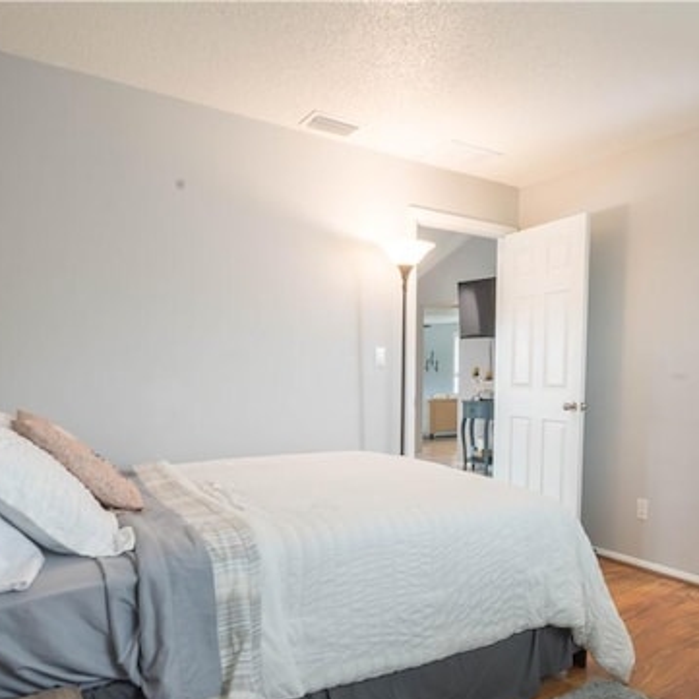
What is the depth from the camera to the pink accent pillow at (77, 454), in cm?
185.6
